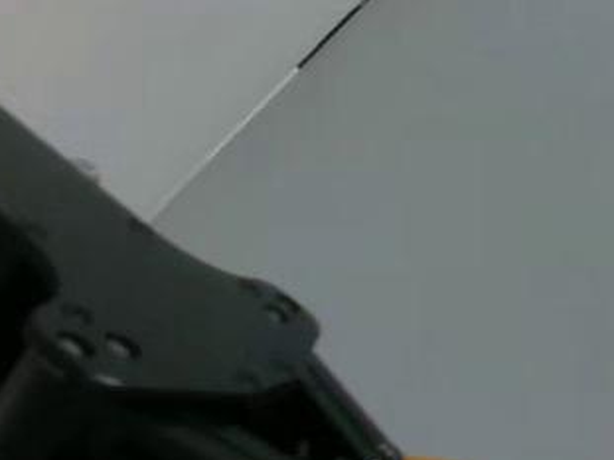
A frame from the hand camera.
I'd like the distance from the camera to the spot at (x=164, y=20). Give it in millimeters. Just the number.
811
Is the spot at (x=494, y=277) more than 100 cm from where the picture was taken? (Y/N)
N.
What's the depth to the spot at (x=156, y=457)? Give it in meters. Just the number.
0.197
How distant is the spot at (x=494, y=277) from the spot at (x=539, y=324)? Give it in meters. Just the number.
0.047
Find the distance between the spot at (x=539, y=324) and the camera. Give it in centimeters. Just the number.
70.2
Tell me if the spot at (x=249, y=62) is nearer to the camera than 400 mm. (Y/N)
N.
